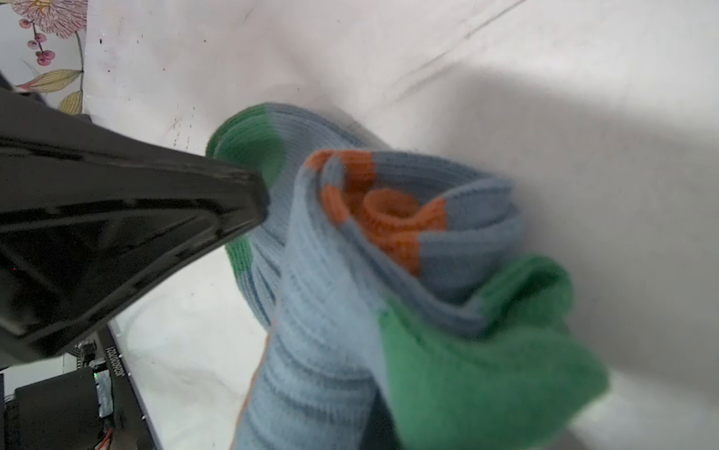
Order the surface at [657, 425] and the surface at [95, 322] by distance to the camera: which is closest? The surface at [657, 425].
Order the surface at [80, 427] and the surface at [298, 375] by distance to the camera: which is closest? The surface at [298, 375].
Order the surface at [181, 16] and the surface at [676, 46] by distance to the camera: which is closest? The surface at [676, 46].
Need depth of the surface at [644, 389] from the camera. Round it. 8 cm.
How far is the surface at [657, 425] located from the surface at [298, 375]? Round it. 7 cm.
